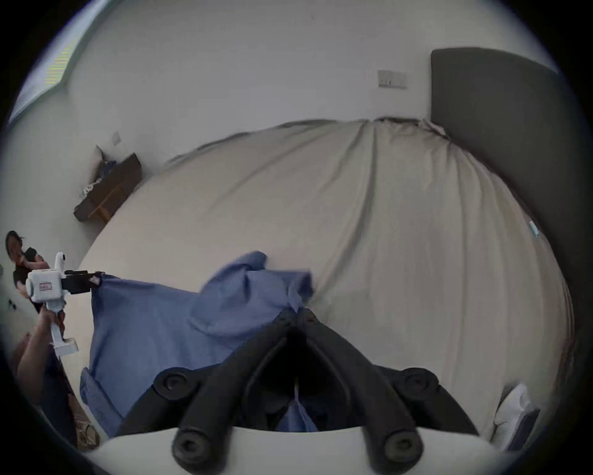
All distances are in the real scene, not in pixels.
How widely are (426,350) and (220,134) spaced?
1339mm

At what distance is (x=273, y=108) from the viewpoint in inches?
33.02

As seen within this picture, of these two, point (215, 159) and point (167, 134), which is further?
point (167, 134)

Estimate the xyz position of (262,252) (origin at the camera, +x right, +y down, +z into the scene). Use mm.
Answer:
(-58, 24, 295)

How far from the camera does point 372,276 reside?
0.757 ft

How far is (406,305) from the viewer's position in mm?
193

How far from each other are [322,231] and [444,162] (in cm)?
50.2

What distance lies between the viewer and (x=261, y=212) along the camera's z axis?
36.8 centimetres

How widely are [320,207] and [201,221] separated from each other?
11.22 inches

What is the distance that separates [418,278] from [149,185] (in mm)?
1294

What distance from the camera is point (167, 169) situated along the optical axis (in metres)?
0.886

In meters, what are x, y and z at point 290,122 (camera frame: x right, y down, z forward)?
(-0.034, -0.685, 0.903)

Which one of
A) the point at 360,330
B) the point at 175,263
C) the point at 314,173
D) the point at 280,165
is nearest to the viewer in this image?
the point at 360,330

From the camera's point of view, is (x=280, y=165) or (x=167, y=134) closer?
(x=280, y=165)

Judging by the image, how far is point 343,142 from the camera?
0.571m

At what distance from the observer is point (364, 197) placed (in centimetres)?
34.2

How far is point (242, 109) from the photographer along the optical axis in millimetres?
844

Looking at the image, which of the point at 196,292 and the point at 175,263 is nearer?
the point at 196,292

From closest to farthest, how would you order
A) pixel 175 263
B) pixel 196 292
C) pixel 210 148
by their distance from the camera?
pixel 196 292 < pixel 175 263 < pixel 210 148

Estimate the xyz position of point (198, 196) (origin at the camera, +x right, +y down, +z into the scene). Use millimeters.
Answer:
(-310, -131, 492)

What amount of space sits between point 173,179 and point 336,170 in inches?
30.48

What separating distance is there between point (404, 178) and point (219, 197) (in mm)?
492

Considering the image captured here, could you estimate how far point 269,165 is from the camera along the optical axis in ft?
1.738
